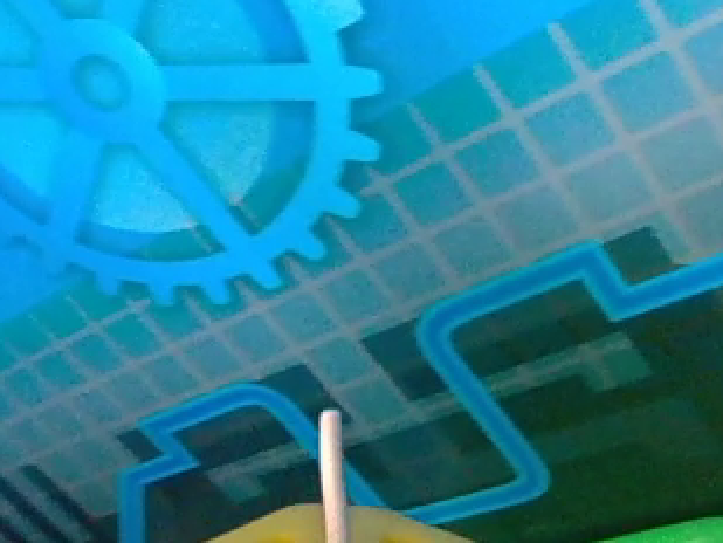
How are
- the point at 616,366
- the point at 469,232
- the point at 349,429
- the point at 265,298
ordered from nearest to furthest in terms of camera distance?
1. the point at 469,232
2. the point at 616,366
3. the point at 265,298
4. the point at 349,429

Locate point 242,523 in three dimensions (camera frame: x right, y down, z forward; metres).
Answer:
(-0.085, 0.178, 0.657)

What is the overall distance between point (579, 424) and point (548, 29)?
0.772 feet

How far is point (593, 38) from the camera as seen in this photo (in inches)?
14.96

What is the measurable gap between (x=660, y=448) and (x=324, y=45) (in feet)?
0.949

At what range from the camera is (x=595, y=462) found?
53.5 cm

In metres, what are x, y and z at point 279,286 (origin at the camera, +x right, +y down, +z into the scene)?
(-0.046, 0.008, 0.510)

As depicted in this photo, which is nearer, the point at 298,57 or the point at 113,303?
the point at 298,57

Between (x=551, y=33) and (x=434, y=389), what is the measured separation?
226 millimetres

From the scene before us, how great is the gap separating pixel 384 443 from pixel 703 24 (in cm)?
31.2

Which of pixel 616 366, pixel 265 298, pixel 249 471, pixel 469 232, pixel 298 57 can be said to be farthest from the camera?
pixel 249 471

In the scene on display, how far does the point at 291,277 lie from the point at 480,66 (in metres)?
0.166

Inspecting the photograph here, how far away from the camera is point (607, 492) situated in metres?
0.548

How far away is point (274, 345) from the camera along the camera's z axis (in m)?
0.539

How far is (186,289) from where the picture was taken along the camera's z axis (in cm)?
52.9

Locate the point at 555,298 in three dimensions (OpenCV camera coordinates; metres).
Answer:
(0.098, 0.013, 0.469)

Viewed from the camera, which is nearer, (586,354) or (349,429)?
(586,354)

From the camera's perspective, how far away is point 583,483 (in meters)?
0.547

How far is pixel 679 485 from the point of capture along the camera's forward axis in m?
0.531

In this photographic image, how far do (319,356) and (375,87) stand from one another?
180 mm

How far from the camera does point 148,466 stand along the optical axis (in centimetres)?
64.3

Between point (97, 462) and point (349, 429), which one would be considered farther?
point (97, 462)

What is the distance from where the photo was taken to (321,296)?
1.661ft
